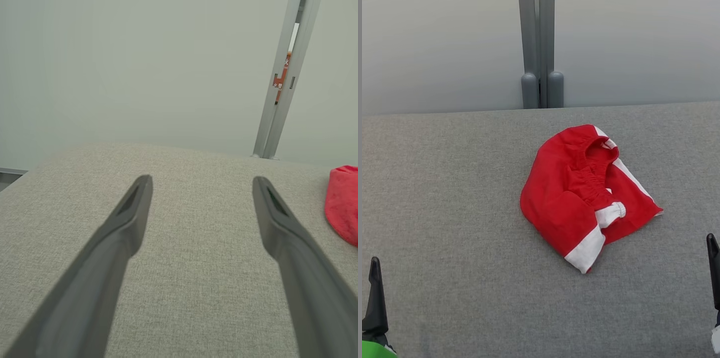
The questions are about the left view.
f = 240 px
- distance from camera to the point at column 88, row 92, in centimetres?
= 75
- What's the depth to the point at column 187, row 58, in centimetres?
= 67
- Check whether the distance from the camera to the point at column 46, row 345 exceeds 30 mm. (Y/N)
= Y
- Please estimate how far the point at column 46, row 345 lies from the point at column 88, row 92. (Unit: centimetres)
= 80
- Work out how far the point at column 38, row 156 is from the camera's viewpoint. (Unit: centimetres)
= 88
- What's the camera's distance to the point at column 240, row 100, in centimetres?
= 72
